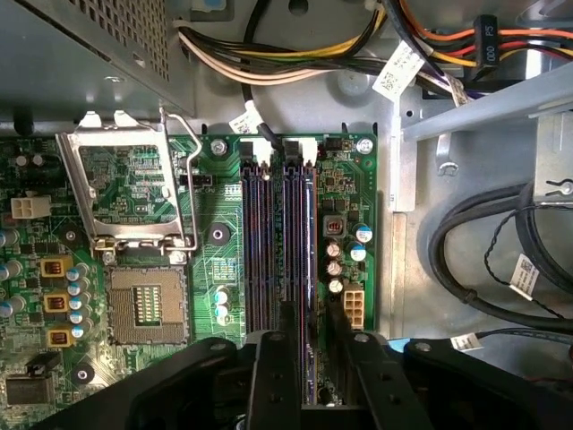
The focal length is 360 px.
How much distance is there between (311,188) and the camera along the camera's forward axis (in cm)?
16.6

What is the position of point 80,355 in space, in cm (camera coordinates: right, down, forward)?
(-11.0, 7.2, 18.6)

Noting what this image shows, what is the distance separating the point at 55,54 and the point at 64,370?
17.1cm

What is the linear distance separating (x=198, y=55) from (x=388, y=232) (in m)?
0.129

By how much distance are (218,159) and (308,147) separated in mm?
47

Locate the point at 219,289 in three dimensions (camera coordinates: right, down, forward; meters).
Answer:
(-0.035, 0.036, 0.183)

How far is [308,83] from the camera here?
7.12 inches

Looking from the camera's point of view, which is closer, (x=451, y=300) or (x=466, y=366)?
(x=466, y=366)

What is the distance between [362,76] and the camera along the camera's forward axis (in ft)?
0.598

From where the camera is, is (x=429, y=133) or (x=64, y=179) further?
(x=64, y=179)

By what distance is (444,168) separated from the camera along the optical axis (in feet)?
0.493

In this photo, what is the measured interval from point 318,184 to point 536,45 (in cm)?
11.3

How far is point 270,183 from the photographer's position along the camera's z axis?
0.171 meters

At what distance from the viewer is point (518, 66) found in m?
0.177

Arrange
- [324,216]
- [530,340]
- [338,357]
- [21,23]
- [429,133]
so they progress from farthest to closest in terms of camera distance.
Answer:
[530,340]
[324,216]
[429,133]
[338,357]
[21,23]

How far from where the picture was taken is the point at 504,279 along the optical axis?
19.9 centimetres

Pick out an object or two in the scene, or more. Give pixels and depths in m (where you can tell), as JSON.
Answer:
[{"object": "open processor socket", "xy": [142, 304], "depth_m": 0.183}, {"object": "power cables", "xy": [295, 55]}]

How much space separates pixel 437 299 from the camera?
0.201 metres
